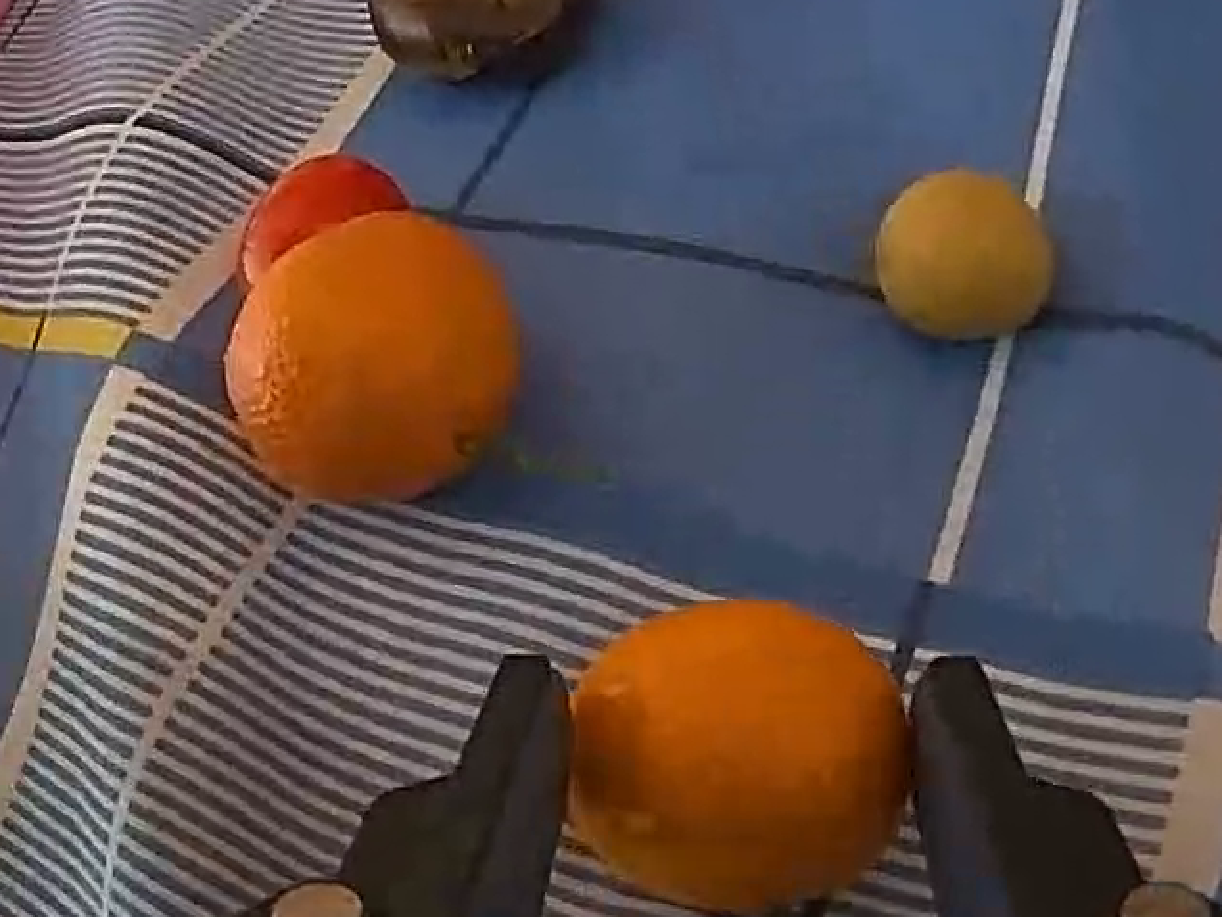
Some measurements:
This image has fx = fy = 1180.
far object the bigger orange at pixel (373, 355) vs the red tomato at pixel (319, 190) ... red tomato
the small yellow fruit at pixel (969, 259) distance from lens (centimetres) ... 16
